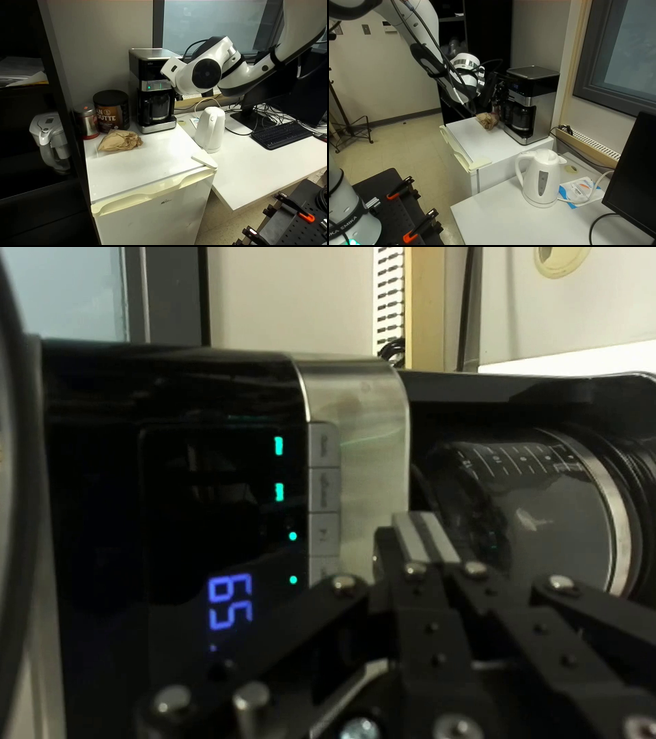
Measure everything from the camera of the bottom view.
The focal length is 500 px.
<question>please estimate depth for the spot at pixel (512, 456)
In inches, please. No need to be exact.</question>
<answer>11 in</answer>
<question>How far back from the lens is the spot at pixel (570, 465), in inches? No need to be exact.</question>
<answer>11 in</answer>
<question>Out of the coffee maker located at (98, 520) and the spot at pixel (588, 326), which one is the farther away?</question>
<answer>The spot at pixel (588, 326)</answer>
